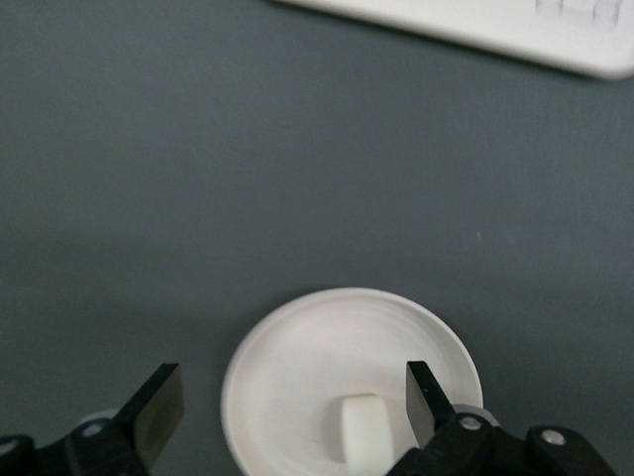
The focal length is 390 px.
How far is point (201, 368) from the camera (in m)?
0.320
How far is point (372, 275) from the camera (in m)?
0.304
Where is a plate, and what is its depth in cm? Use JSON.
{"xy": [307, 362], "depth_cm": 31.4}
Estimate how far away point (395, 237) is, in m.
0.299
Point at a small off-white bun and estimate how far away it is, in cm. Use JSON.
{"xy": [364, 427], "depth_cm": 29.4}
